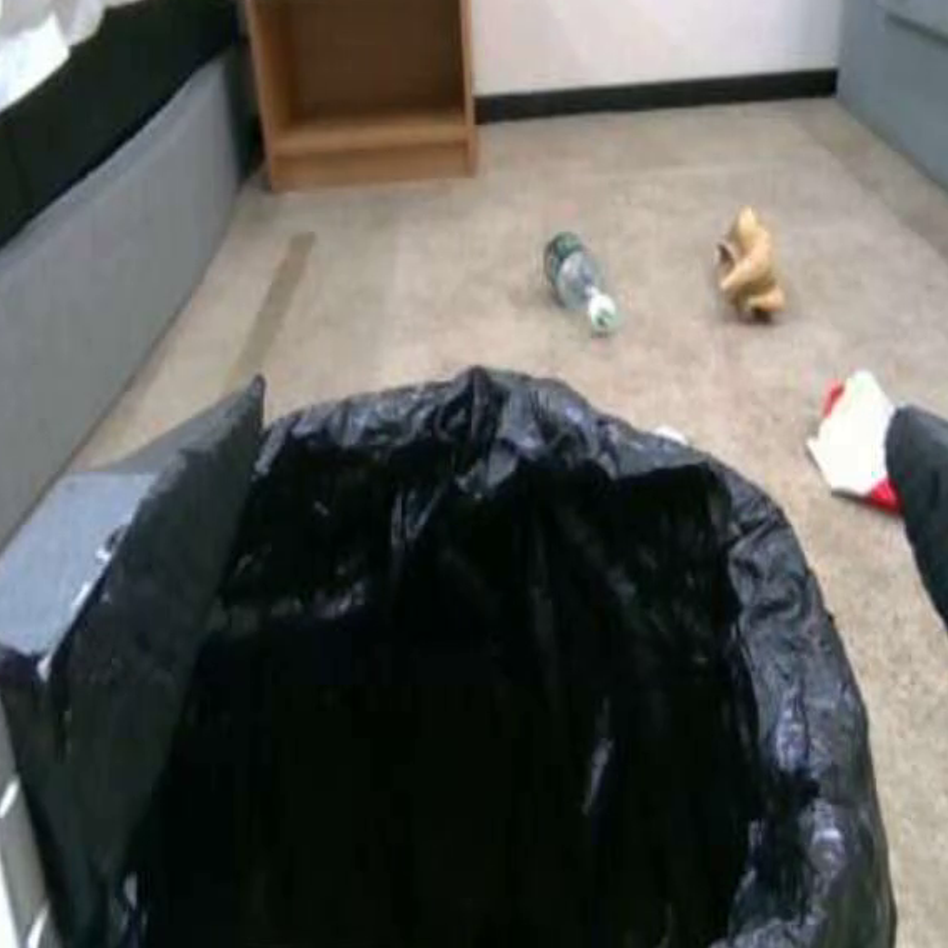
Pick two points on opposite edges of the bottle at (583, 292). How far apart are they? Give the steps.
Actual size ≈ 14.7 cm
Opposite edges: (552, 239), (608, 334)
Size in pixels = √((608 - 552)² + (334 - 239)²) = 110 px
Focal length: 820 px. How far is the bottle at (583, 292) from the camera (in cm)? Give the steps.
Depth = focal length × actual size / size in pixels = 820 × 14.7 / 110 = 109.6 cm
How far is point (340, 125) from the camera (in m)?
1.66
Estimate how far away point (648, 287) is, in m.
1.17
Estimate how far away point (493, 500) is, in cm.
33.9
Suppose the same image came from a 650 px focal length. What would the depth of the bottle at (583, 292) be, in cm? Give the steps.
Depth = focal length × actual size / size in pixels = 650 × 14.7 / 110 = 86.9 cm
